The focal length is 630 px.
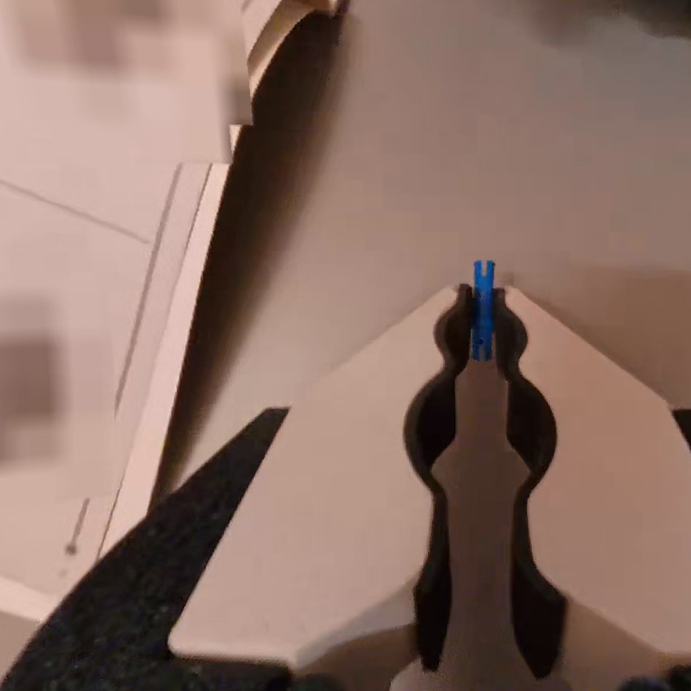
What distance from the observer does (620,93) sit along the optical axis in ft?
0.55

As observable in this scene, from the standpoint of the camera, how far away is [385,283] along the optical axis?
6.85 inches

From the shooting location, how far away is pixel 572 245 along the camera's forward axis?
0.17 meters

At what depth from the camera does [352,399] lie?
10.1 cm

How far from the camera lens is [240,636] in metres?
0.07

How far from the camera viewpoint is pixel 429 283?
0.564ft

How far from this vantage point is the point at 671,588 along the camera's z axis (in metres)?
0.06

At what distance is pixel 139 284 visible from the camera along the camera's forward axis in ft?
0.51
